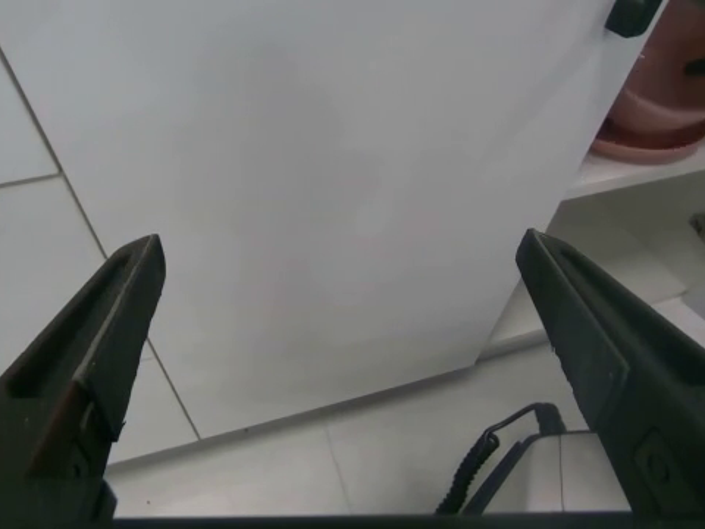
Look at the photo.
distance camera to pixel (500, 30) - 291 millimeters
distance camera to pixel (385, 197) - 365 millimeters
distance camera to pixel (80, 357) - 80 millimeters
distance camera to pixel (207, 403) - 519 millimeters
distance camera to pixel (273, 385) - 541 millimeters
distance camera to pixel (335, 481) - 675 millimeters
